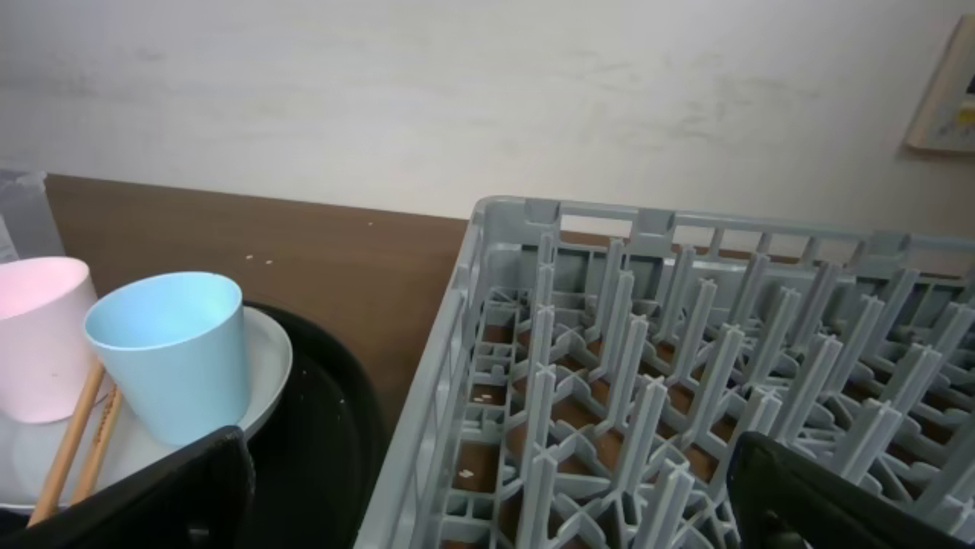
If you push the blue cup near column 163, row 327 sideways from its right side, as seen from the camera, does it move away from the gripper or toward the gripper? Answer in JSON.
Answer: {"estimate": "away from the gripper"}
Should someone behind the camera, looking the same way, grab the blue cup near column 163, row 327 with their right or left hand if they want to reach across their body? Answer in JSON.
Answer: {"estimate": "right"}
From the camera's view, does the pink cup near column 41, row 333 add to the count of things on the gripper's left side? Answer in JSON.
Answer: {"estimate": "yes"}
